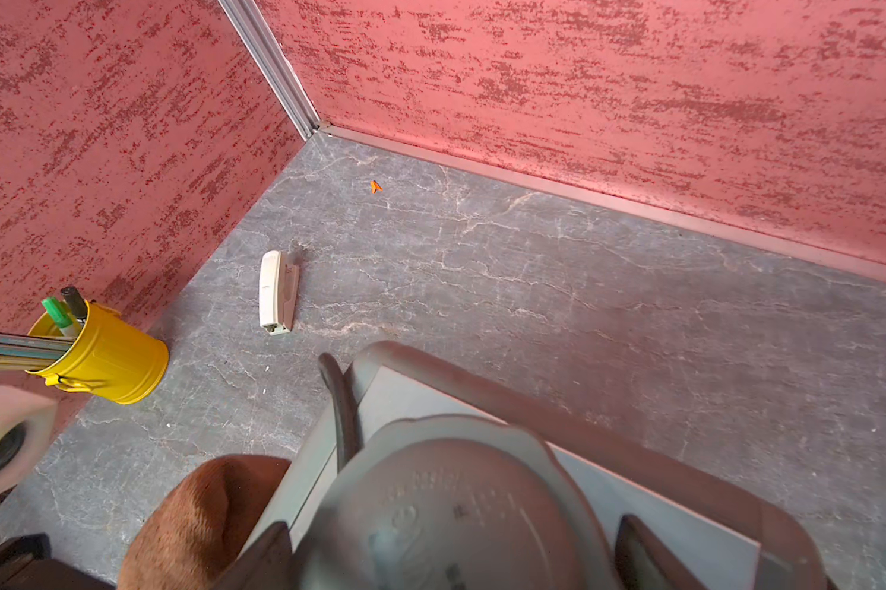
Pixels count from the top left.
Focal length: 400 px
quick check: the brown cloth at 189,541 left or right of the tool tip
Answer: Looks like left.
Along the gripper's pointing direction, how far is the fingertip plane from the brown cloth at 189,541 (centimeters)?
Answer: 3.8 centimeters forward.
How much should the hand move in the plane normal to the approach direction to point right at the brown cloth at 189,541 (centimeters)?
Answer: It's 9.9 centimeters left and 5.2 centimeters down.
